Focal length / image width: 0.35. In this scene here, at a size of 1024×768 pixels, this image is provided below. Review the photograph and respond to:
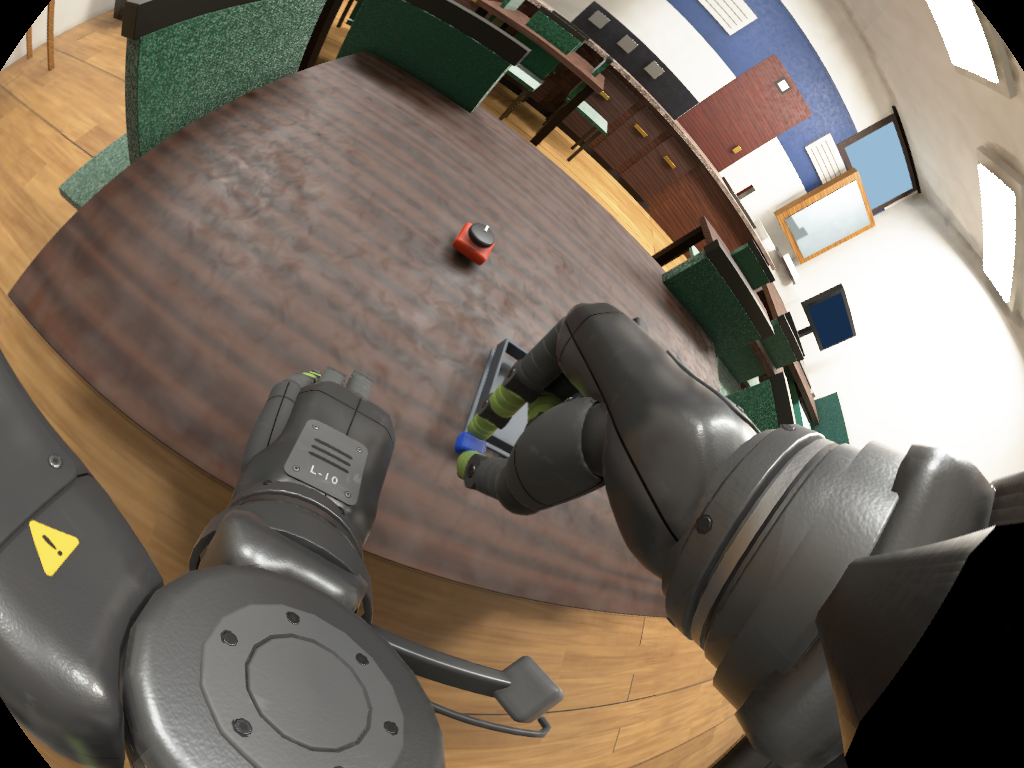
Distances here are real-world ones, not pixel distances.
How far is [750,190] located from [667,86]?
163.4cm

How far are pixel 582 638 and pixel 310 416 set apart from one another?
1.584 metres

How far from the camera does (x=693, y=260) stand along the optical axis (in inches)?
35.25

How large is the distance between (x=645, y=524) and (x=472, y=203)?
606 millimetres

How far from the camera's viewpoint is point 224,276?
0.942ft

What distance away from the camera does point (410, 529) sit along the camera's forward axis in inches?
13.23

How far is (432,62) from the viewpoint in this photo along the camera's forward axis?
22.81 inches

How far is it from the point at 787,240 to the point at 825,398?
2631mm

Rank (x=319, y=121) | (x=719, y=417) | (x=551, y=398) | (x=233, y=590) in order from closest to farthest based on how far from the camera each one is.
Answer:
1. (x=233, y=590)
2. (x=719, y=417)
3. (x=551, y=398)
4. (x=319, y=121)

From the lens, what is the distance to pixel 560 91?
104.86 inches

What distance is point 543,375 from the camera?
0.158 m

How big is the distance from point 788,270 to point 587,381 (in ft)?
17.259

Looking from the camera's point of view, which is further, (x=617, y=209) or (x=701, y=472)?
(x=617, y=209)

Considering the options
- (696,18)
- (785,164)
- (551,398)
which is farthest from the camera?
(785,164)

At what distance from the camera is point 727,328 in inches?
40.64

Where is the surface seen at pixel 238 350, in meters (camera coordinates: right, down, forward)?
(-0.267, -0.033, 0.282)

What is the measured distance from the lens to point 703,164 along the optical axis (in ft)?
9.232

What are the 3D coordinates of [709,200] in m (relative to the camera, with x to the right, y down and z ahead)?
(2.151, -1.998, 3.181)

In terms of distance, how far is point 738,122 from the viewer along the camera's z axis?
120.69 inches

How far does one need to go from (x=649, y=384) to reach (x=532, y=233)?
618mm

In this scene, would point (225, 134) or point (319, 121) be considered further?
point (319, 121)

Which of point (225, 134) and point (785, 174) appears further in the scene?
point (785, 174)

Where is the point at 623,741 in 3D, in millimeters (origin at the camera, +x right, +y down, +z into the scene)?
(575, 1844, 1146)
